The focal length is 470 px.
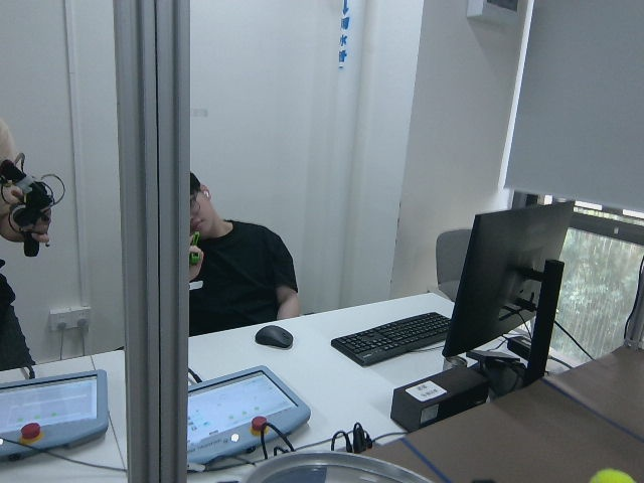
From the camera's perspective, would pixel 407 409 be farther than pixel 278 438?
Yes

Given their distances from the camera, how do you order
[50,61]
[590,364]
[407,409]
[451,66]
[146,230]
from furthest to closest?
1. [451,66]
2. [50,61]
3. [590,364]
4. [407,409]
5. [146,230]

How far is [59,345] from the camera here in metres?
2.281

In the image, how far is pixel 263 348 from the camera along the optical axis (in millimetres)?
1249

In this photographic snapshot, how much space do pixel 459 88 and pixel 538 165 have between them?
0.682 m

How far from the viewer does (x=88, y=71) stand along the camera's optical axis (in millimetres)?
2065

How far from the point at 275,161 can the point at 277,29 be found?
69.2cm

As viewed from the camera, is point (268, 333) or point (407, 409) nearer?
point (407, 409)

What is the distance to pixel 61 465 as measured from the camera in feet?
2.598

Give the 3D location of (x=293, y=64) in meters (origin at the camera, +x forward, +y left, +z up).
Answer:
(2.573, 0.158, 0.984)

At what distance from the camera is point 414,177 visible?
2360 mm

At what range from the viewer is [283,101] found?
2.594 meters

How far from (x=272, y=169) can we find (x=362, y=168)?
20.56 inches

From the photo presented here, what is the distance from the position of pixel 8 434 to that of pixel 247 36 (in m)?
2.116

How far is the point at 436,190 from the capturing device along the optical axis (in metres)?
2.475

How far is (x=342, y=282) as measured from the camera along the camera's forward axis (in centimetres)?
272.4

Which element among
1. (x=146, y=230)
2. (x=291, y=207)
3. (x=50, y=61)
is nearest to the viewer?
(x=146, y=230)

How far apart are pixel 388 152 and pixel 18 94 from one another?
66.27 inches

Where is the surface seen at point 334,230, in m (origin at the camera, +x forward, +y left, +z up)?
(2.674, -0.072, 0.072)

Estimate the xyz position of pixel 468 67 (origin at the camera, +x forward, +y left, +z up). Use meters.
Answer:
(2.392, -0.750, 0.900)

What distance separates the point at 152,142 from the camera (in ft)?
1.444

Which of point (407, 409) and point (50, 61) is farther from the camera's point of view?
point (50, 61)

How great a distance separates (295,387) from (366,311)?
526mm
